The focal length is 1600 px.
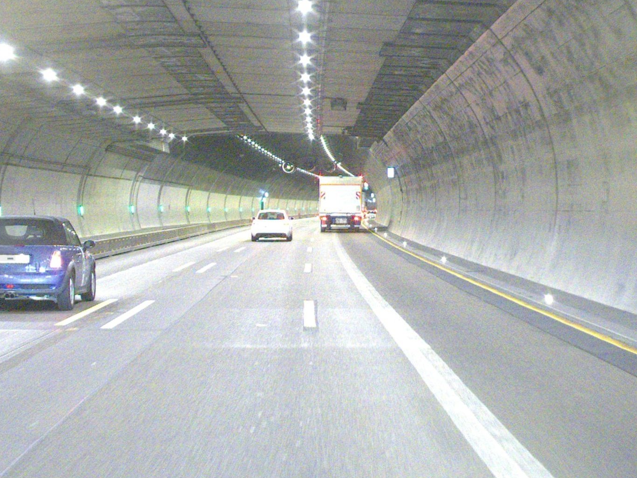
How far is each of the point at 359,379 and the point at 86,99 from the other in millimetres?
38686

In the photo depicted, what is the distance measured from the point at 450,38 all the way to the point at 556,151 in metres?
3.74

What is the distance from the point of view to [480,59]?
35.4 m

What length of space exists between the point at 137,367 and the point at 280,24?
1860cm

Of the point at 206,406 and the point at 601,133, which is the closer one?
the point at 206,406

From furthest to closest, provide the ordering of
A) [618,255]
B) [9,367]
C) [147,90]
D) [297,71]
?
[147,90]
[297,71]
[618,255]
[9,367]

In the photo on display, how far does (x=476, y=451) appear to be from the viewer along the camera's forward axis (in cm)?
998

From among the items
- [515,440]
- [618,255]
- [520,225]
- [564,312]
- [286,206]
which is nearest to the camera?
[515,440]

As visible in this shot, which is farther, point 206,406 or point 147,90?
point 147,90

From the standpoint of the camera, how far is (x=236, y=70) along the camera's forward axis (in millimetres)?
44841

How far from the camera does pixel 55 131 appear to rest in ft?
200

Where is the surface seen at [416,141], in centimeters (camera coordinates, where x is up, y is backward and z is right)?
(423, -6996, 430)

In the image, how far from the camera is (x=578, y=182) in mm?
29227

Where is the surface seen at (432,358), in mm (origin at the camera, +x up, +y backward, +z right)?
(-1196, -16153, 1157)

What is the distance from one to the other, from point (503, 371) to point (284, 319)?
280 inches

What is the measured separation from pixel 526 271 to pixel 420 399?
70.5 ft

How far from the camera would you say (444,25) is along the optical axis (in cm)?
3107

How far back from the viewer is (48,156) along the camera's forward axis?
61.8m

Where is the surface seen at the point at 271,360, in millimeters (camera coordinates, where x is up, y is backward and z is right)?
(-1190, -15773, -462)

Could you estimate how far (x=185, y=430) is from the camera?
10856mm

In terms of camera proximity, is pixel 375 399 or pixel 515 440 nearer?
pixel 515 440

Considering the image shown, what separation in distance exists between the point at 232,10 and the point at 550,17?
747cm

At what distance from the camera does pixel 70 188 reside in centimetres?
6965
